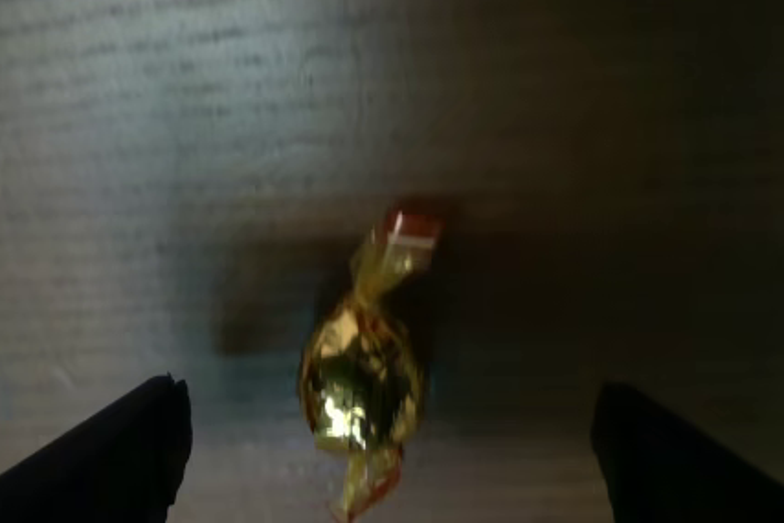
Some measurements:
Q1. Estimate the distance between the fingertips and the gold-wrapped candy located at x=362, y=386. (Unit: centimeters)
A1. 0.8

